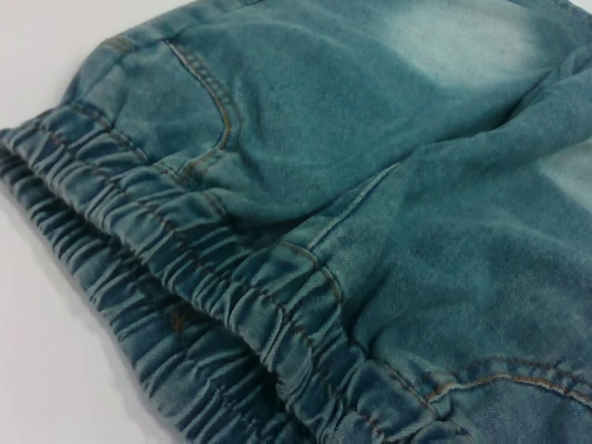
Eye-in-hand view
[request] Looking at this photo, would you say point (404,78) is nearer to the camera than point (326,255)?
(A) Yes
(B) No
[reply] (B)
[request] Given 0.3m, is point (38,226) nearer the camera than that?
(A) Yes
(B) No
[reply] (A)
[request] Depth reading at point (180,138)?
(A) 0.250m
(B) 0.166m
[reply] (A)
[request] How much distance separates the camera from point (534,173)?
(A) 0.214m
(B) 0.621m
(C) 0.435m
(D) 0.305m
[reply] (D)
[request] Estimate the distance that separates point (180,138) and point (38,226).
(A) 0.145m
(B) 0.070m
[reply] (B)
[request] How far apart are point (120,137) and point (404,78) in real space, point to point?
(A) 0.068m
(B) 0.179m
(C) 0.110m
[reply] (B)
